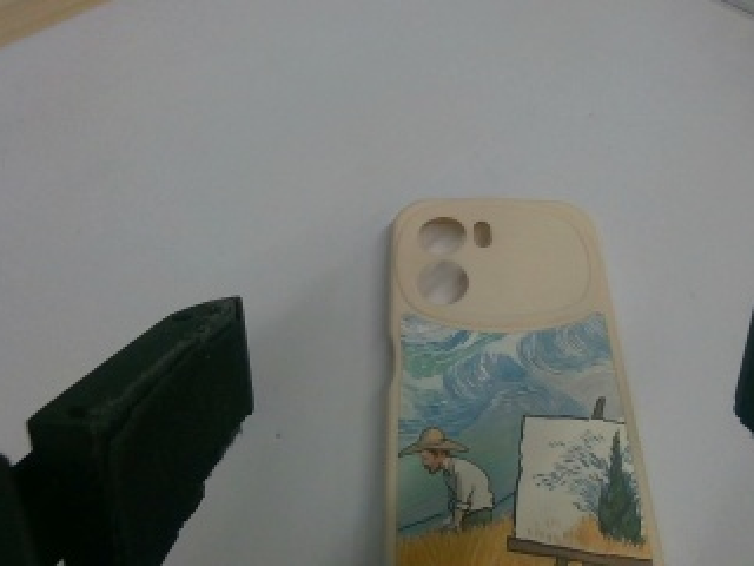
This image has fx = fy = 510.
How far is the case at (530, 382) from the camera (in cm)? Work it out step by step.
Physical size ≈ 8.1 cm
Edges: (387, 382), (625, 382)
Size in pixels = 625 - 387 = 238 px
Distance from the camera = focal length × physical size / size in pixels = 510 × 8.1 / 238 = 17.4 cm
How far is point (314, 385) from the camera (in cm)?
17.7
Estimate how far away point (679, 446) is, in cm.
17.3
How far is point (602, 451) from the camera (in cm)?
16.1
